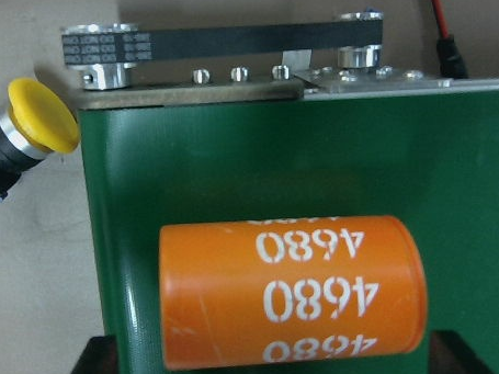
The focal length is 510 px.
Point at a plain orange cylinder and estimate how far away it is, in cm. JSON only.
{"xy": [283, 291], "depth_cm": 15.1}
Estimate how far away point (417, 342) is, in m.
0.161
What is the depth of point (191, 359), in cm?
15.4
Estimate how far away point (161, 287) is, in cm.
15.1
